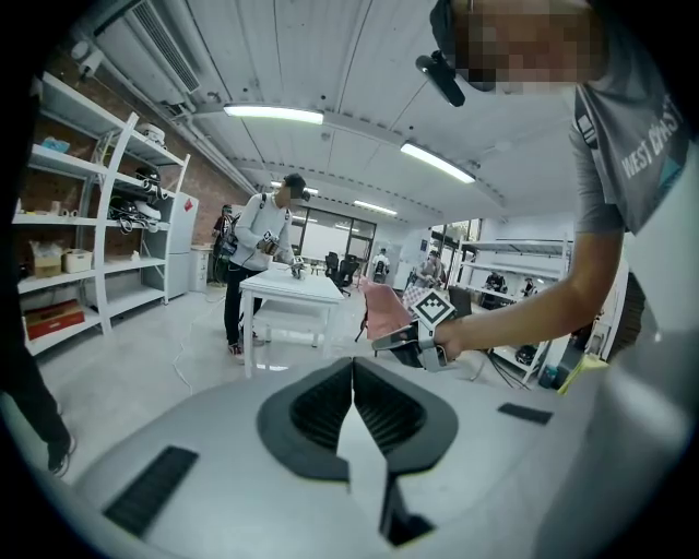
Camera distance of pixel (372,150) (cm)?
226.4 centimetres or so.
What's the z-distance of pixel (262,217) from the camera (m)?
1.157 metres from the camera.
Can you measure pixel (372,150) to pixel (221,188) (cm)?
Best guess: 347.7 centimetres.
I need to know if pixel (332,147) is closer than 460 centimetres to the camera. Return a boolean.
True
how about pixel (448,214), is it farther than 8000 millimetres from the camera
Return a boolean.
False
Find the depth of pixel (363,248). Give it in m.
Approximately 4.878 metres.
